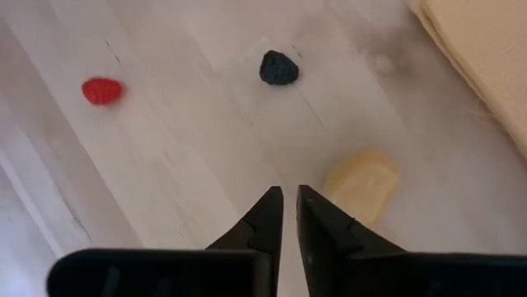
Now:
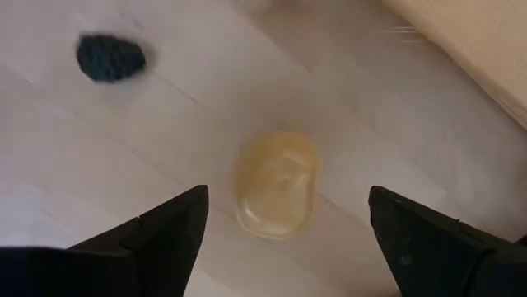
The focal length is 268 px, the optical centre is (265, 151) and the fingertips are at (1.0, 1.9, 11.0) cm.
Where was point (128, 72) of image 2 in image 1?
[285, 82]
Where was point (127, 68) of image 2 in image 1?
[285, 79]
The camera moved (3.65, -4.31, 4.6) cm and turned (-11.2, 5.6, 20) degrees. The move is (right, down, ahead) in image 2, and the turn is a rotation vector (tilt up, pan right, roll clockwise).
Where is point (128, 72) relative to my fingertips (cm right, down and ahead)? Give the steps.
Match in image 1: (285, 82)
Lens distortion: small
Without the rotation = (285, 82) rotated by (11.2, -5.6, -20) degrees = (223, 25)
Parallax in x = 223 - 128 = 95 px
Pixels from centre = 223 - 265 = -42 px
Depth = (focal length * move right - pixels from centre * move ahead) / parallax = (268 * 3.65 - (-42) * 4.6) / 95 = (978.2 - (-193.2)) / 95 = 1171.4 / 95 = 12.3 cm
Right of the camera = (x - centre x) * depth / focal length = (128 - 265) * 12.3 / 268 = -6.3 cm
Down from the camera = (y - centre y) * depth / focal length = (72 - 151) * 12.3 / 268 = -3.6 cm
From the fingertips = (right, down, depth) - fingertips = (-6.3, -3.6, 12.3) - (1.0, 1.9, 11.0) = (-7.3, -5.5, 1.3) cm
Between the fingers? no
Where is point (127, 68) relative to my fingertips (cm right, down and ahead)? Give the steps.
Match in image 1: (285, 79)
Lens distortion: small
Without the rotation = (285, 79) rotated by (11.2, -5.6, -20) degrees = (222, 22)
Parallax in x = 222 - 127 = 95 px
Pixels from centre = 222 - 265 = -43 px
Depth = (focal length * move right - pixels from centre * move ahead) / parallax = (268 * 3.65 - (-43) * 4.6) / 95 = (978.2 - (-197.8)) / 95 = 1176 / 95 = 12.4 cm
Right of the camera = (x - centre x) * depth / focal length = (127 - 265) * 12.4 / 268 = -6.4 cm
Down from the camera = (y - centre y) * depth / focal length = (68 - 151) * 12.4 / 268 = -3.8 cm
From the fingertips = (right, down, depth) - fingertips = (-6.4, -3.8, 12.4) - (1.0, 1.9, 11.0) = (-7.4, -5.7, 1.4) cm
Between the fingers? no
